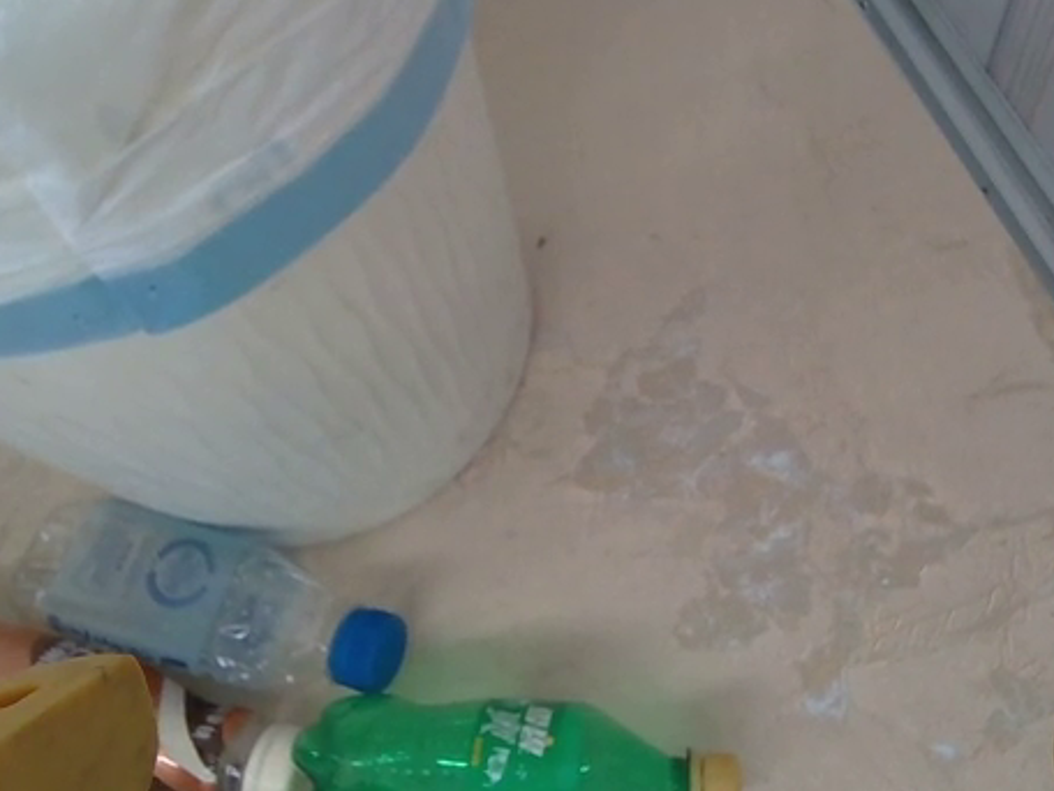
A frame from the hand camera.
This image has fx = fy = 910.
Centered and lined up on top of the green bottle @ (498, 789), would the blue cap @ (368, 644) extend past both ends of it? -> no
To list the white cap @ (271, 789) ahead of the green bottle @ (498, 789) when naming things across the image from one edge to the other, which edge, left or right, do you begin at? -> left
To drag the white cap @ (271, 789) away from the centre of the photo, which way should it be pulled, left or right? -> left
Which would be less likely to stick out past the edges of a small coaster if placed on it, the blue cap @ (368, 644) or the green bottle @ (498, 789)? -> the blue cap
